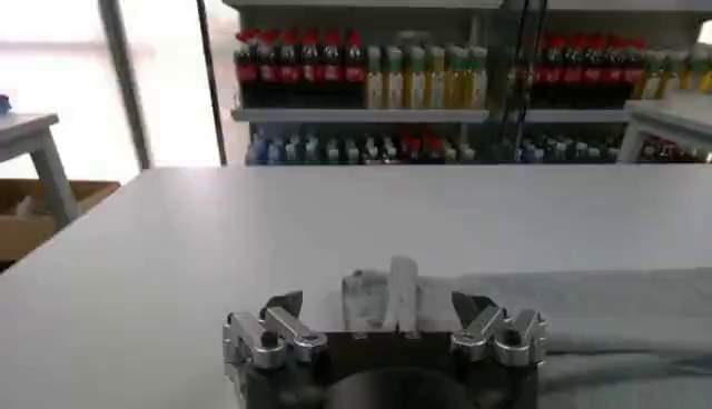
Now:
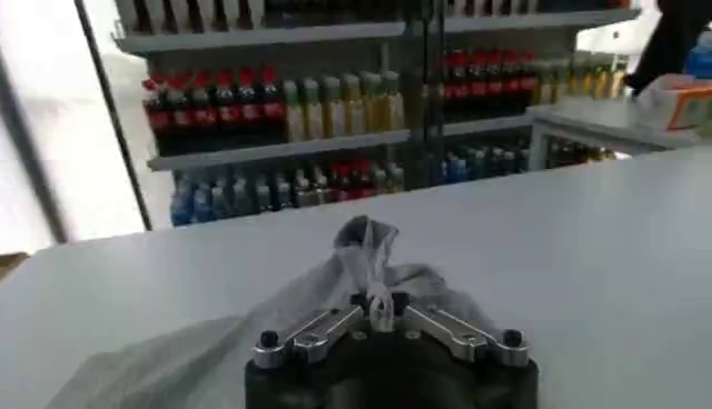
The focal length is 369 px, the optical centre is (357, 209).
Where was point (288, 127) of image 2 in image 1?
[367, 93]
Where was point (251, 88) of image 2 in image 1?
[336, 50]
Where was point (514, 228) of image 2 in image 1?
[602, 216]
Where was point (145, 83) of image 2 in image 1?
[238, 36]
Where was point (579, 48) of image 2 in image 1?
[701, 40]
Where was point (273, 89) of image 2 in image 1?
[357, 53]
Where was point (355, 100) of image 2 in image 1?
[437, 73]
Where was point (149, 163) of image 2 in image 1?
[233, 113]
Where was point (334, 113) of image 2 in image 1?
[414, 85]
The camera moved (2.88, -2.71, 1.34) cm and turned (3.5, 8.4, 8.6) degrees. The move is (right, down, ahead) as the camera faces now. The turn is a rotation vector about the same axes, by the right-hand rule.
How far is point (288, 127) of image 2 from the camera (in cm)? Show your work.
In image 1: (367, 93)
Lens distortion: small
With the camera's turn undone = (367, 93) rotated by (-3.5, -8.4, -8.6) degrees = (297, 120)
Disparity in x = 297 − 288 = 9 px, too small to triangulate
Depth by eye ≈ 125.8 cm
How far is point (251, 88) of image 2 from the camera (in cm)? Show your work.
In image 1: (336, 50)
Lens distortion: small
With the camera's turn undone = (336, 50) rotated by (-3.5, -8.4, -8.6) degrees = (260, 82)
Disparity in x = 260 − 251 = 9 px, too small to triangulate
Depth by eye ≈ 119.6 cm
